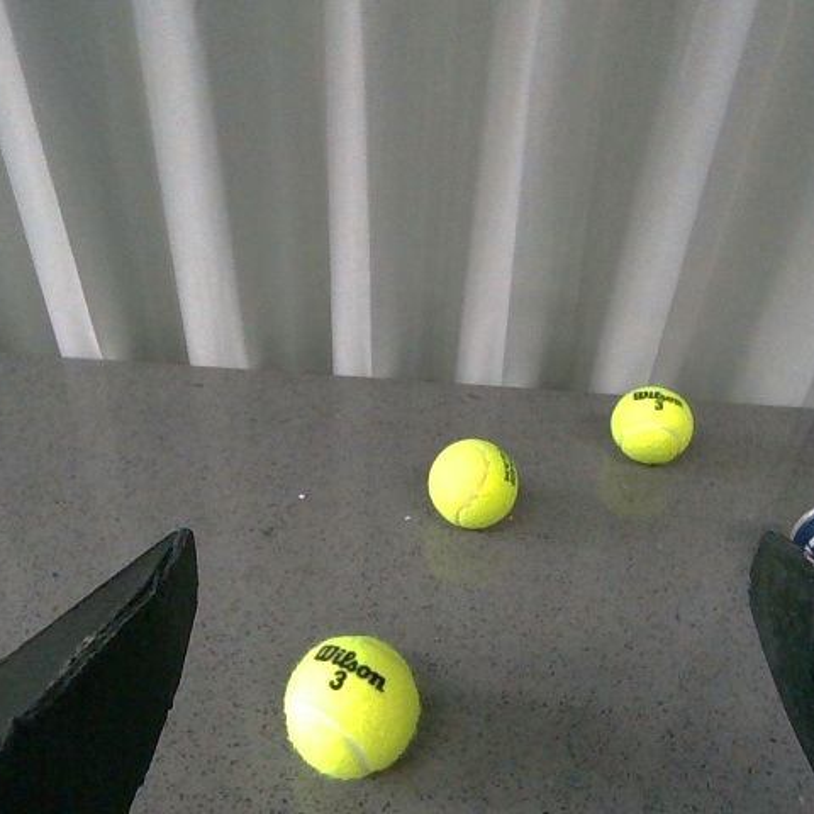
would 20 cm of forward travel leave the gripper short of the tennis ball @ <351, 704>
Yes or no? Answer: no
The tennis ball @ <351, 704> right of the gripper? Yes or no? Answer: no
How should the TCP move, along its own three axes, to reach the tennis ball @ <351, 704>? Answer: left: 3.5 cm / down: 20.9 cm / forward: 13.2 cm
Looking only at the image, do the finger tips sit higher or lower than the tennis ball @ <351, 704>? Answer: higher
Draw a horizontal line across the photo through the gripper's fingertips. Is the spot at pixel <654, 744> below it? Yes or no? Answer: yes
